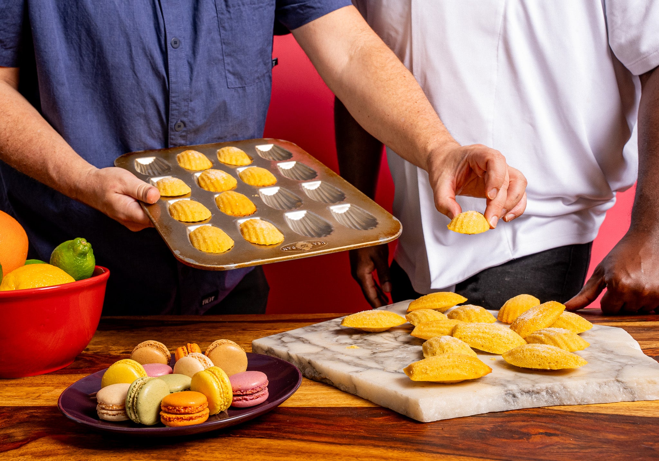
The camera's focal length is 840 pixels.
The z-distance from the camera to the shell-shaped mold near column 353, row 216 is 116.2 cm.
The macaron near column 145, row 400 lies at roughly 75.6 cm from the camera.
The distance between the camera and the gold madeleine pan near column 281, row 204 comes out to 121.0 cm.
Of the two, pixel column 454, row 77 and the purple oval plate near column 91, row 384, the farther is pixel column 454, row 77.
